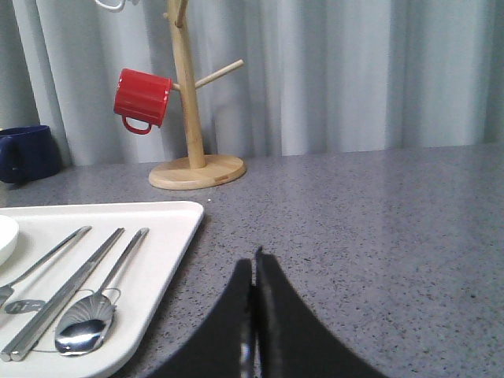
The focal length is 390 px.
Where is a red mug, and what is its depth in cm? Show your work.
Position in the image: (142, 92)
Endpoints: (115, 97), (165, 108)
Apparent size = √((165 − 115)² + (108 − 97)²) = 51 px
Actual size ≈ 6.6 cm
Distance from the camera = focal length × actual size / apparent size = 390 × 6.6 / 51 = 50.5 cm
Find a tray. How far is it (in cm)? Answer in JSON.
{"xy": [138, 287], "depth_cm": 32.0}
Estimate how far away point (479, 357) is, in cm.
22.6
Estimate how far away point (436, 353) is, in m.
0.231
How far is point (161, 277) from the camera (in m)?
0.330
